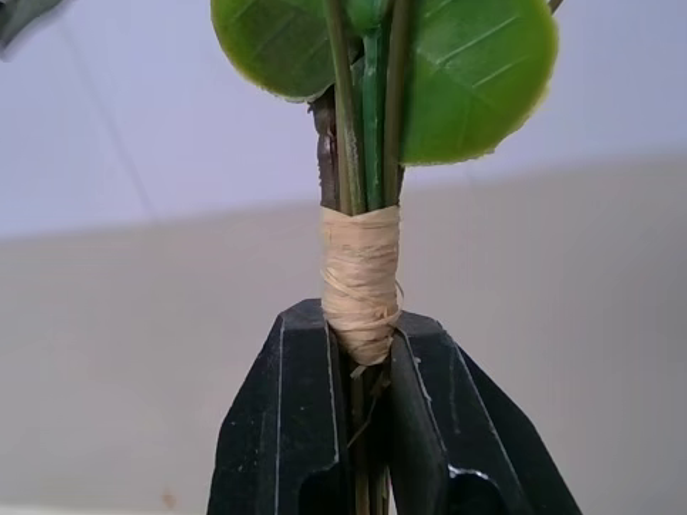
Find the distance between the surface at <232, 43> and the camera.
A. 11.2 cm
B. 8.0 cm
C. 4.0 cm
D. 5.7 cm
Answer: B
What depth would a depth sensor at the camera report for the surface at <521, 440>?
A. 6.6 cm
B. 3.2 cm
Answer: A
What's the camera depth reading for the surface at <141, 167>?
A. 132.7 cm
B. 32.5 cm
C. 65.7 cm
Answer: C
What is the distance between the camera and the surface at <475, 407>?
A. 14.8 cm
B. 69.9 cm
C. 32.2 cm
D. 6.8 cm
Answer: D
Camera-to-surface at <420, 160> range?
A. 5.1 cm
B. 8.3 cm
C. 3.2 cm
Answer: B
